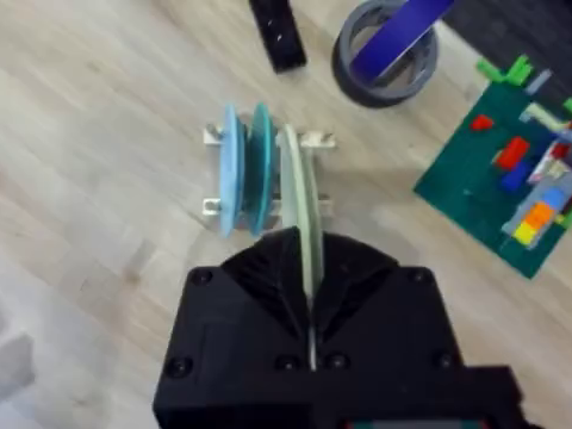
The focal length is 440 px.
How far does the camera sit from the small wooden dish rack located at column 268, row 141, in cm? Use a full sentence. The depth of the small wooden dish rack located at column 268, row 141 is 32.7 centimeters.
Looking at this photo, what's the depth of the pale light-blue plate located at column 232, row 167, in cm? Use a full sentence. The estimated depth of the pale light-blue plate located at column 232, row 167 from the camera is 32.0 centimeters.
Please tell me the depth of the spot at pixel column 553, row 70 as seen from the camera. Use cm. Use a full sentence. The spot at pixel column 553, row 70 has a depth from the camera of 134.1 centimeters.
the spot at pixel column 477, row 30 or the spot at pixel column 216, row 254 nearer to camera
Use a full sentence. Between the spot at pixel column 477, row 30 and the spot at pixel column 216, row 254, the one closer to the camera is the spot at pixel column 216, row 254.
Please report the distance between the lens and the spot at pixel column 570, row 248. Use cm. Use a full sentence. In camera coordinates, the spot at pixel column 570, row 248 has a depth of 45.6 centimeters.
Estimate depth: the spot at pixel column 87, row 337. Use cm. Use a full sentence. In this image, the depth of the spot at pixel column 87, row 337 is roughly 43.2 centimeters.
